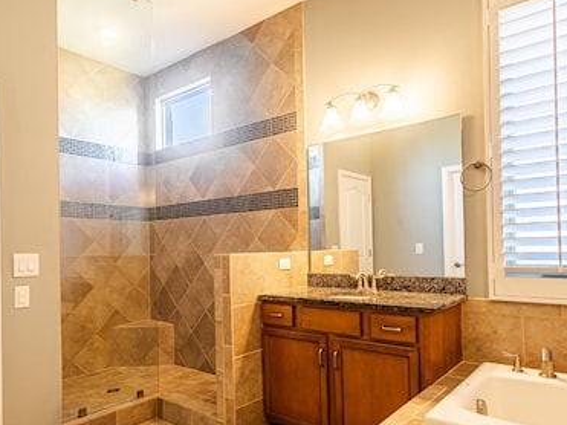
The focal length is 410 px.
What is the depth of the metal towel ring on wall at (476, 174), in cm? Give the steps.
Endpoints: (460, 176), (493, 176)
Actual span ≈ 18.9 cm
Apparent span = 493 - 460 = 33 px
Depth = focal length * actual span / apparent span = 410 * 18.9 / 33 = 234.8 cm
